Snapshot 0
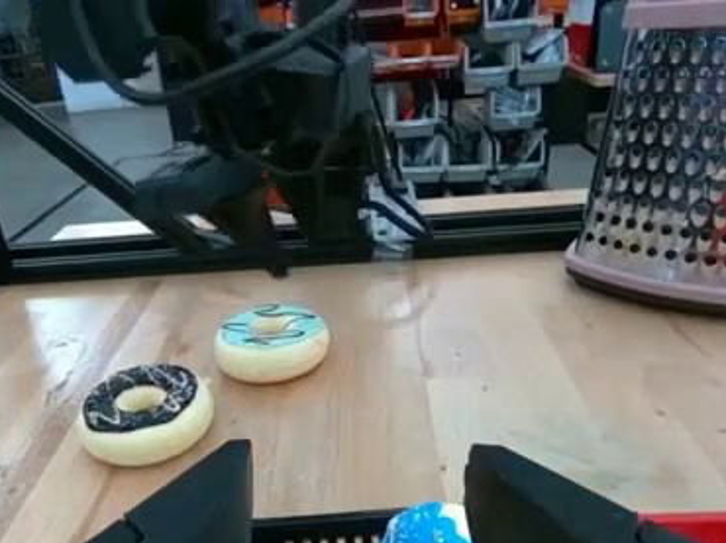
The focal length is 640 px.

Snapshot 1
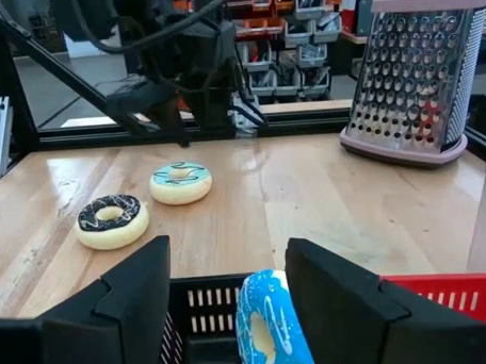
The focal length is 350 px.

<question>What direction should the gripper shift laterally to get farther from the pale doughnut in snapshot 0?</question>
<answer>right</answer>
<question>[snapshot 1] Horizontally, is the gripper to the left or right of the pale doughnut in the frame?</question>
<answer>right</answer>
